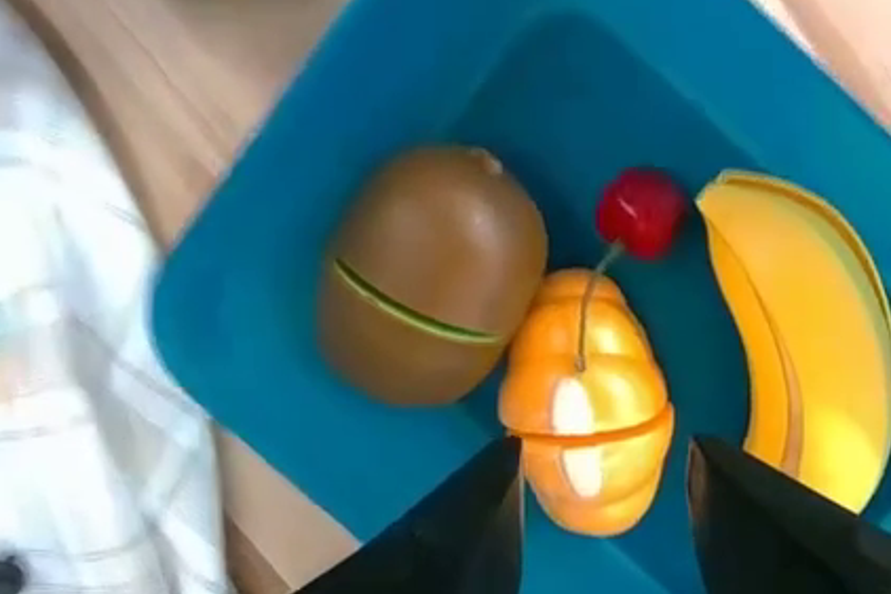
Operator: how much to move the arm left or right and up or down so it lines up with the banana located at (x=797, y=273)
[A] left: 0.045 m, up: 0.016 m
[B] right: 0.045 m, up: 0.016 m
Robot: B
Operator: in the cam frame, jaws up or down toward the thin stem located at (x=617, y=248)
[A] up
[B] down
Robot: A
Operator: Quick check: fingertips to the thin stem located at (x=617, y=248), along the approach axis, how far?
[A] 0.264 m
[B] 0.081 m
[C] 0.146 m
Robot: B
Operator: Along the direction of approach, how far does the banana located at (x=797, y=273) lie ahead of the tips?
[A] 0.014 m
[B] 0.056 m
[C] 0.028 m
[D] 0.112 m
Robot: B
